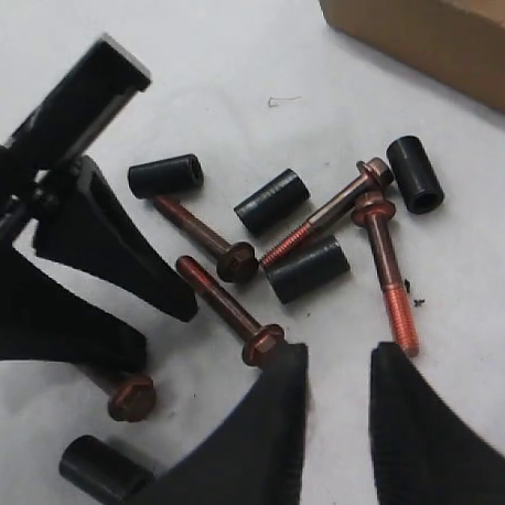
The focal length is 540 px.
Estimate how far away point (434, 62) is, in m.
0.282
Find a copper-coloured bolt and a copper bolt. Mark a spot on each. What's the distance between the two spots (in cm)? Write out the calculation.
Copper-coloured bolt: at (261, 339), depth ≈ 22.4 cm
Copper bolt: at (132, 391), depth ≈ 22.2 cm
Gap across the image ≈ 5.6 cm
Depth gap = 22.4 − 22.2 = 0.2 cm
Distance = √(gap across the image² + depth gap²) = √(5.6² + 0.2²) = 5.6 cm
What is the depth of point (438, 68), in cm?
28.4
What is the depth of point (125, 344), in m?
0.228
